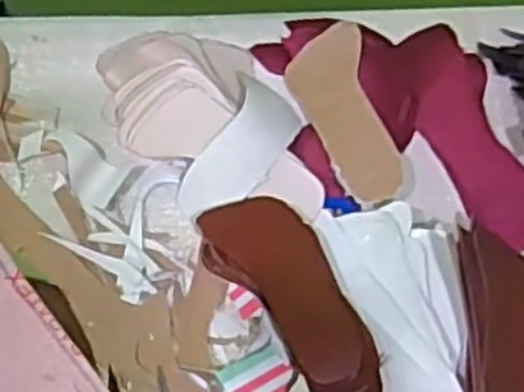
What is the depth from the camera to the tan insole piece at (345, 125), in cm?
76.9
